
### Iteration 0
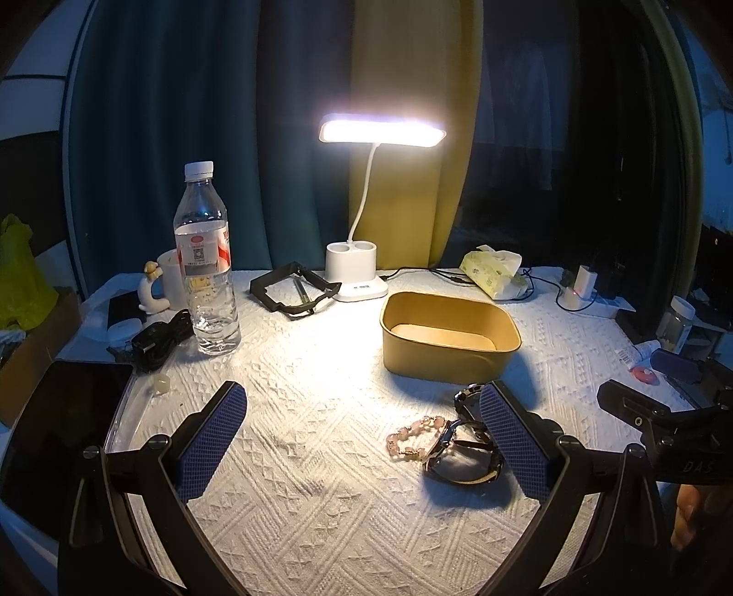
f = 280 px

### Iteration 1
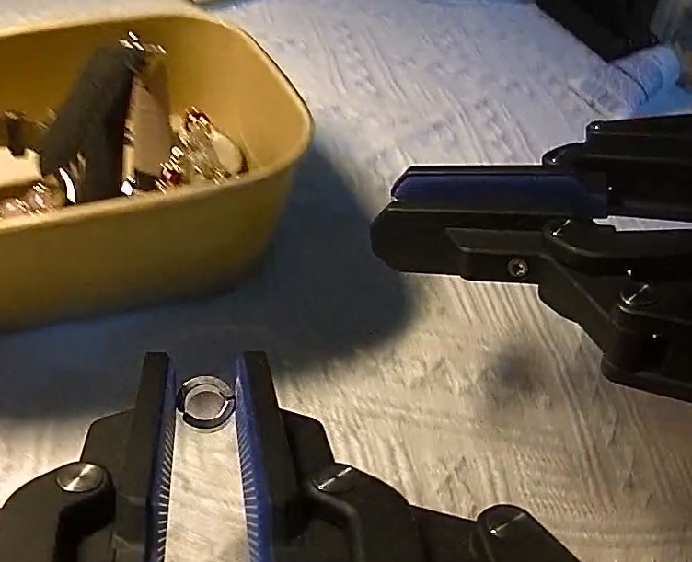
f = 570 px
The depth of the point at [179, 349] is 0.173m.
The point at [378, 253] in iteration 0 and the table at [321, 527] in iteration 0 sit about 0.487m from each other.
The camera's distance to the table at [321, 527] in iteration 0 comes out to 0.150m.
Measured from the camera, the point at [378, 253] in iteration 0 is 0.562m away.
